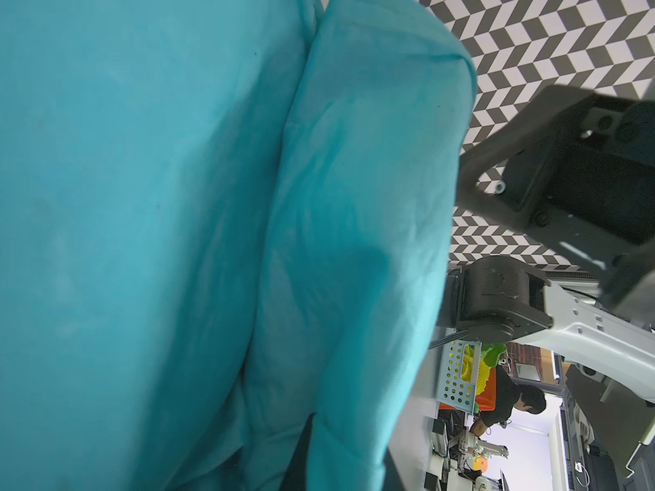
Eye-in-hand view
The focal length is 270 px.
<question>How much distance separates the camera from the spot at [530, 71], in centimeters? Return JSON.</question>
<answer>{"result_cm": 43.3}</answer>
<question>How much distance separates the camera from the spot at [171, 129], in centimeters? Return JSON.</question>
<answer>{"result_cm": 5.4}</answer>
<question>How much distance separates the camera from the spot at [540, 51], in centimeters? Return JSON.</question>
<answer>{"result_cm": 41.2}</answer>
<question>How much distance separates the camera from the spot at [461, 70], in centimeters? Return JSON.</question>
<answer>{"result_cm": 8.6}</answer>
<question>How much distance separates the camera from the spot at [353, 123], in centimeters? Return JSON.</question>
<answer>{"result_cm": 8.3}</answer>
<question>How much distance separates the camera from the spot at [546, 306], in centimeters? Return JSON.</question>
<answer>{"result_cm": 27.2}</answer>
